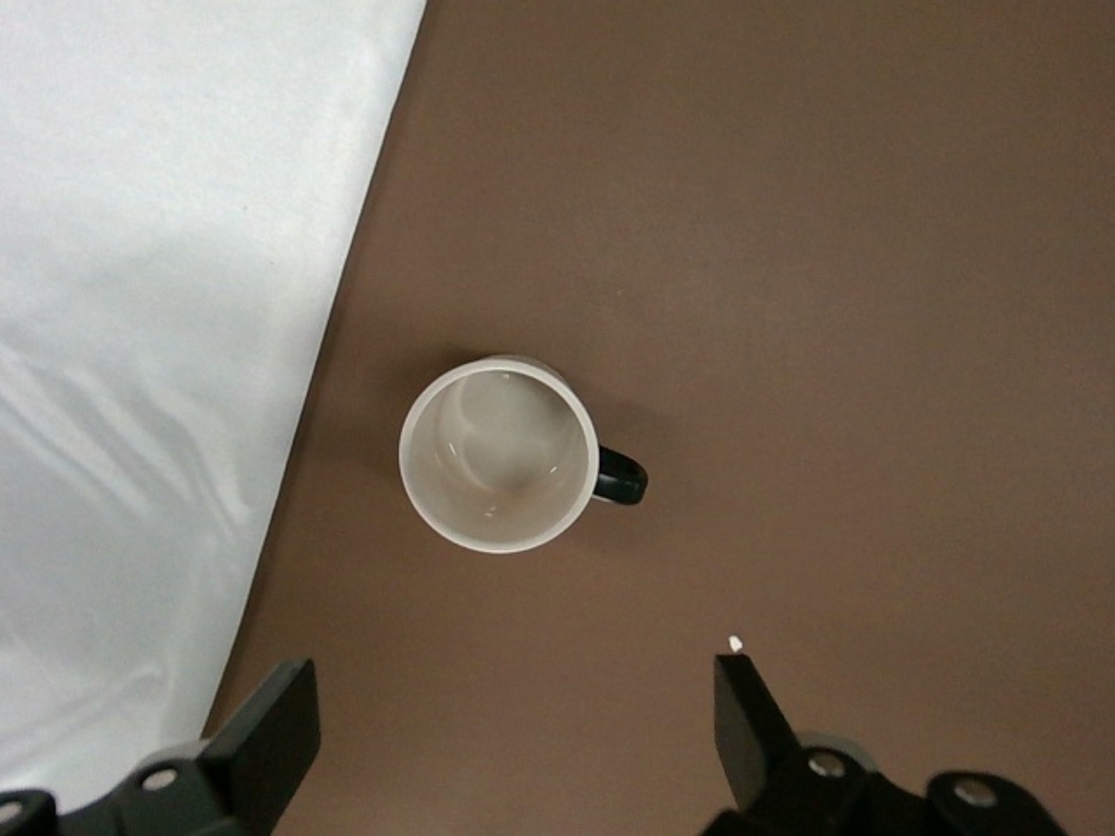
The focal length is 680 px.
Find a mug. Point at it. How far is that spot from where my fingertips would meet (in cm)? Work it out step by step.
Where the fingertips would meet: at (517, 666), depth ~ 16.4 cm
Mug: at (497, 458), depth ~ 40.7 cm
Forward = object depth - fingertip depth = 40.7 - 16.4 = 24.3 cm
Right of the fingertips ~ -2.8 cm
Down from the fingertips ~ -3.7 cm
Straight-line distance = sqrt(forward**2 + right**2 + down**2) = sqrt(24.3**2 + (-2.8)**2 + (-3.7)**2) = 24.7 cm
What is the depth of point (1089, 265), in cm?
39.3
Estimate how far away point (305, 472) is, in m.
0.408
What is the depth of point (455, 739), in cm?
43.8
